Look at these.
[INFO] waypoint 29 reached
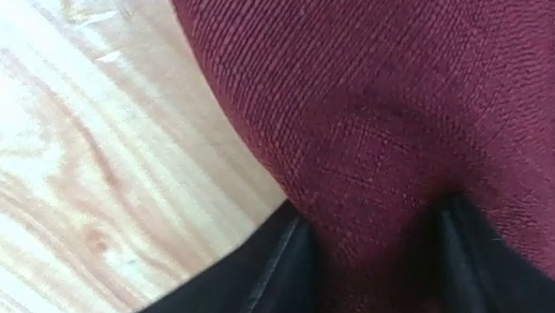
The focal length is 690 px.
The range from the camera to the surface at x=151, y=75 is 14.4 cm.
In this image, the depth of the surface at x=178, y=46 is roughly 14.3 cm.
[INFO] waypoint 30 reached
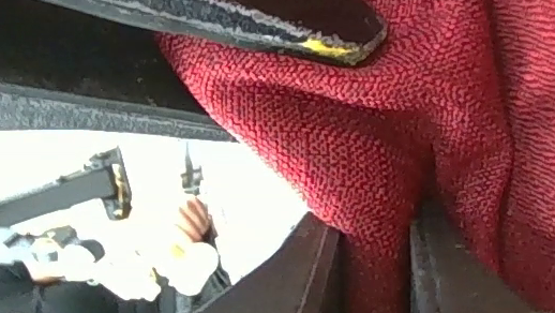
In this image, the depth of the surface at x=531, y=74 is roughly 10.9 cm.
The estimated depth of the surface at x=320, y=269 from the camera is 10.0 cm.
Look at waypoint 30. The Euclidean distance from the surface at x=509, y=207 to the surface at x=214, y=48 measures 5.9 cm.
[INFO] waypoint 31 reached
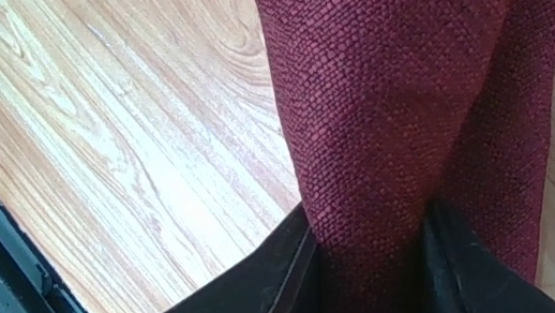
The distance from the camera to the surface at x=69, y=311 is 34.1 cm.
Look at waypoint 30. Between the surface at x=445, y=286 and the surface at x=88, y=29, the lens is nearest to the surface at x=445, y=286.
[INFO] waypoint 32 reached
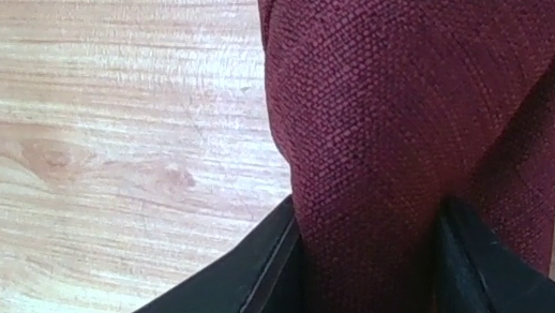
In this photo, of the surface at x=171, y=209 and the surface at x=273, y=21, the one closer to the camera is the surface at x=273, y=21.
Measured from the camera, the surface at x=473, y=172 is 12.5 cm away.
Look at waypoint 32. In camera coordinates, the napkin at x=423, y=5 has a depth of 10.5 cm.
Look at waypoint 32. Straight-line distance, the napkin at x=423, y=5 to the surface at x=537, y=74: 2.7 cm.
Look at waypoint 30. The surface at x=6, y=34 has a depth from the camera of 11.6 cm.
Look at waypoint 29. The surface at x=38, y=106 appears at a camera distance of 14.4 cm.
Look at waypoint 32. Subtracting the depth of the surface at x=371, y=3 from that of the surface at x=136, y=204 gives 10.1 cm.
